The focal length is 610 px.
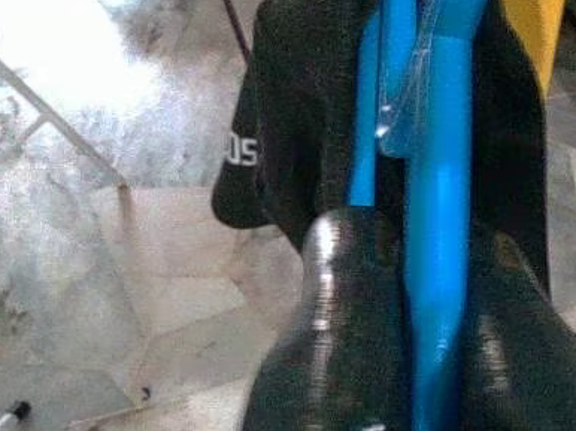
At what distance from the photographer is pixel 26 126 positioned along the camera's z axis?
4.704 ft

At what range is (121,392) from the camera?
965mm

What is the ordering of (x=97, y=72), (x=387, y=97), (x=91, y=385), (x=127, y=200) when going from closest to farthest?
(x=387, y=97), (x=91, y=385), (x=127, y=200), (x=97, y=72)

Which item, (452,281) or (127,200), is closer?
(452,281)

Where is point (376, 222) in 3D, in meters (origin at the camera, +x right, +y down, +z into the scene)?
(0.012, 0.001, 0.078)

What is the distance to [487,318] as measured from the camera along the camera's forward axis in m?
0.062

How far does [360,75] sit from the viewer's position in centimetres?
11.3

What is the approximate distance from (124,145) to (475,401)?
133.0 centimetres

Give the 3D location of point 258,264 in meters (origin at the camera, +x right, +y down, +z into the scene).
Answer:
(-0.047, 0.085, 1.058)

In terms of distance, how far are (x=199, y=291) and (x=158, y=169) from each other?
324 mm

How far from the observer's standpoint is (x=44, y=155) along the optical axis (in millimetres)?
1356

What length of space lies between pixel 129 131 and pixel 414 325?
53.12 inches

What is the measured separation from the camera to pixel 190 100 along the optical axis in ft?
4.535

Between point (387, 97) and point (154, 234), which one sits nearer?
point (387, 97)

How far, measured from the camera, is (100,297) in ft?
3.557

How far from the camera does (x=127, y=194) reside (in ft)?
4.039

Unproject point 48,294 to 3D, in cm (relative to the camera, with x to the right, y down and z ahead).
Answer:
(-40.9, 13.7, 111.2)

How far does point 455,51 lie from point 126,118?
1.372 meters

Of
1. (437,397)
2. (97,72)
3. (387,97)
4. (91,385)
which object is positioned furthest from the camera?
(97,72)

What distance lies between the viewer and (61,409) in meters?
0.969

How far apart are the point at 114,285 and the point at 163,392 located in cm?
23.4

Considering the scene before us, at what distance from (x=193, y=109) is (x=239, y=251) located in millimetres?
418

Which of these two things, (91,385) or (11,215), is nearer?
(91,385)
